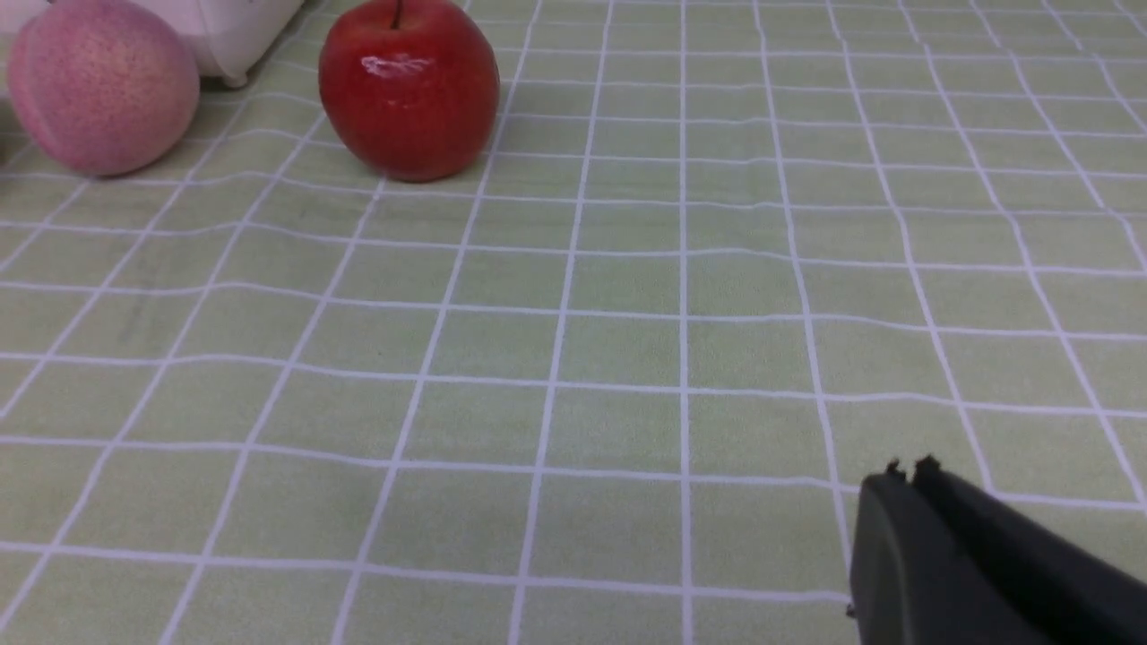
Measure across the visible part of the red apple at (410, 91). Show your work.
Real size ≈ 7.9 cm
Opposite edges: (319, 91), (499, 91)
Size in the image = 499 − 319 = 180 px
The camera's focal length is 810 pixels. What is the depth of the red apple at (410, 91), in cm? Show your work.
Distance from the camera = focal length × real size ÷ size in the image = 810 × 7.9 ÷ 180 = 35.5 cm
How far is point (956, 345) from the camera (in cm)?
30.4
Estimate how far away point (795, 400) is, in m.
0.28
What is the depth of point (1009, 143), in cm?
40.6
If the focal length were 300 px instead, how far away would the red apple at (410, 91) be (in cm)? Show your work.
Distance from the camera = focal length × real size ÷ size in the image = 300 × 7.9 ÷ 180 = 13.2 cm
